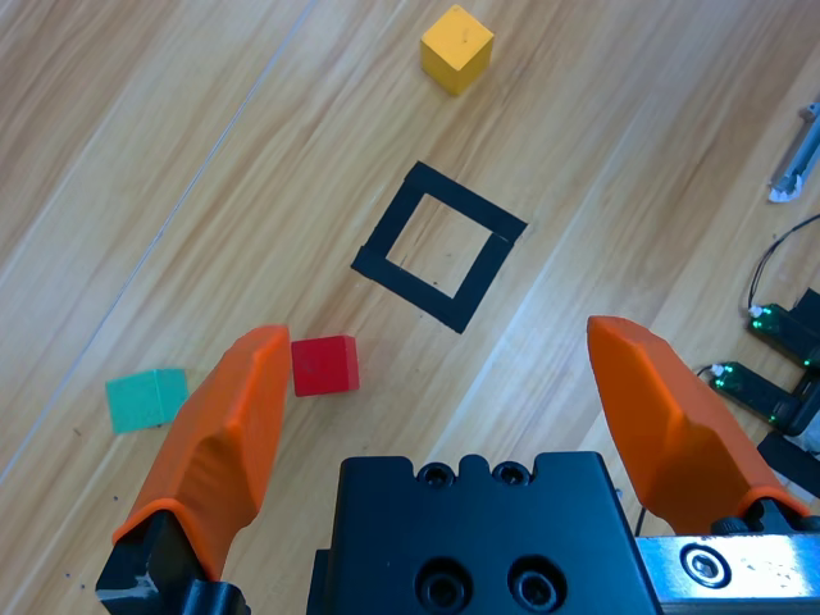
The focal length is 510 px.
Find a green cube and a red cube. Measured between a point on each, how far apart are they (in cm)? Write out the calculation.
Green cube: pixel (145, 397), depth: about 36.5 cm
Red cube: pixel (324, 367), depth: about 35.6 cm
Offset across the image: about 13.5 cm
Depth offset = 36.5 - 35.6 = 0.9 cm
Distance = sqrt(offset across the image^2 + depth offset^2) = sqrt(13.5^2 + 0.9^2) = 13.5 cm
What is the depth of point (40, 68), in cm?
44.7
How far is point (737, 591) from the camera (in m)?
0.07
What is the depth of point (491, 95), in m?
0.41
